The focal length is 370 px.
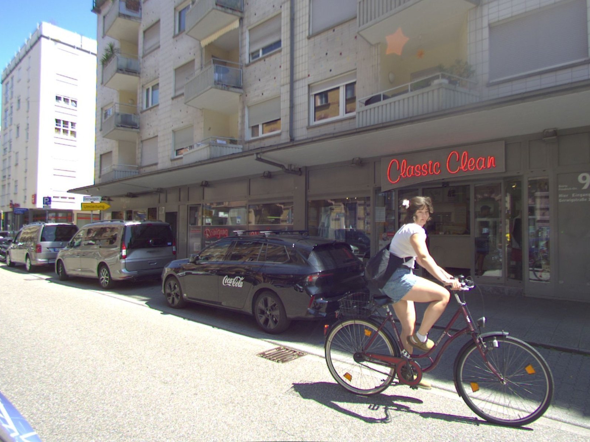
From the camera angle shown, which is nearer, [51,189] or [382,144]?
[382,144]

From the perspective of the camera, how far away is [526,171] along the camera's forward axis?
25.8ft

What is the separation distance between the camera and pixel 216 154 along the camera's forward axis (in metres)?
12.6

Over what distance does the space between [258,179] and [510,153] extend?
799 centimetres

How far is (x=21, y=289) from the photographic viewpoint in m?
9.57

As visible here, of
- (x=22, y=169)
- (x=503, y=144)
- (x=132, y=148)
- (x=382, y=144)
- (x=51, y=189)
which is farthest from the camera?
(x=22, y=169)

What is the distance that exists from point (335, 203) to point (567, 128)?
666 centimetres

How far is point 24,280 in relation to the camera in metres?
11.6

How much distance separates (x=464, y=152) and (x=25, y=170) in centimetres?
3861

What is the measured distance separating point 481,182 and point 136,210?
16678 millimetres

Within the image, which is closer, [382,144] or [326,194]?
[382,144]

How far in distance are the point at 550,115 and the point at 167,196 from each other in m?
15.1

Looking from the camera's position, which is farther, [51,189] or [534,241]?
[51,189]

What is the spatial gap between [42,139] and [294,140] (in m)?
31.1

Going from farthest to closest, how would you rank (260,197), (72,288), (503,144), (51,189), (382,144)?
(51,189) > (260,197) > (72,288) > (382,144) > (503,144)

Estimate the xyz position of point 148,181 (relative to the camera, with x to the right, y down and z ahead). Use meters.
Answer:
(-6.33, -1.66, 15.84)

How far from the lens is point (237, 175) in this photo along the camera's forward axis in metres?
13.7

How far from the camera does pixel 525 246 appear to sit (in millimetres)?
8699

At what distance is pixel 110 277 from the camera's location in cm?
939

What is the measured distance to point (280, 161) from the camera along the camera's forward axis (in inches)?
443

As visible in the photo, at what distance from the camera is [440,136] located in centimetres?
838

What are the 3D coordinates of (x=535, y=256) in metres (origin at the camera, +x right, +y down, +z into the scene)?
(5.61, 0.82, 8.65)

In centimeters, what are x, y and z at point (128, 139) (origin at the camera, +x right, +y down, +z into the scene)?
(-905, -430, 1987)
